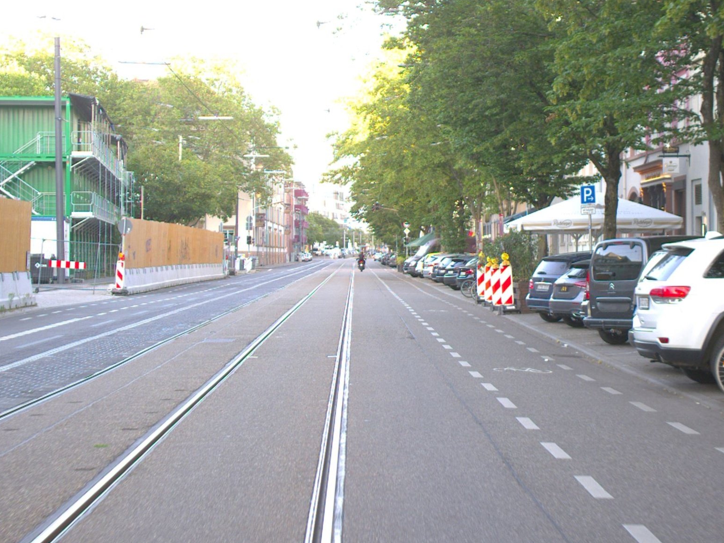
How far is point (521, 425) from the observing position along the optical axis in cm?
1440

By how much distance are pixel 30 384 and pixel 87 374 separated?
5.33 ft

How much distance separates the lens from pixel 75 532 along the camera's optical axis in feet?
28.9

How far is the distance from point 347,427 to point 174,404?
2.46m

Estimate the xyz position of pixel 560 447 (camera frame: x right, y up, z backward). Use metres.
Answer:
(1.58, -1.39, -12.72)

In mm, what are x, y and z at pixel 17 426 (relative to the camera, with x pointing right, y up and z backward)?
(-2970, -1332, -13789)

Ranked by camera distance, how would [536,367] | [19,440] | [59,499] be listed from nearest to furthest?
[59,499] < [19,440] < [536,367]

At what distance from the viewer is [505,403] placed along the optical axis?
16.4 m

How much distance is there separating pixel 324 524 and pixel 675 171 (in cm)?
4513

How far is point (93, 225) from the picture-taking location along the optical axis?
77.3m

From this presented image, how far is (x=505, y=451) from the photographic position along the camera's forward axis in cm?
1246

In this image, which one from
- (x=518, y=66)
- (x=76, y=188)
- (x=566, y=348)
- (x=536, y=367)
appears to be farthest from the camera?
(x=76, y=188)

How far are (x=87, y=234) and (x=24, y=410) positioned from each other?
60135 mm

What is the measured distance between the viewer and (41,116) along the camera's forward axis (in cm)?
7710

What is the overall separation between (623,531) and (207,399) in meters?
8.30

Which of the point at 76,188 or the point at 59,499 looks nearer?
the point at 59,499

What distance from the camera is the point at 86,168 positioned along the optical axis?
74949 mm

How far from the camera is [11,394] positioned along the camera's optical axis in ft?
55.8

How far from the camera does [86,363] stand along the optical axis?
71.9 ft

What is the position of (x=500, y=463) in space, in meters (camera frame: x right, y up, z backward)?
(1.00, -1.38, -11.62)

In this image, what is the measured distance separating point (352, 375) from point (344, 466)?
28.1ft

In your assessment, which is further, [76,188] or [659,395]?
[76,188]

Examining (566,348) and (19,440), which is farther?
(566,348)
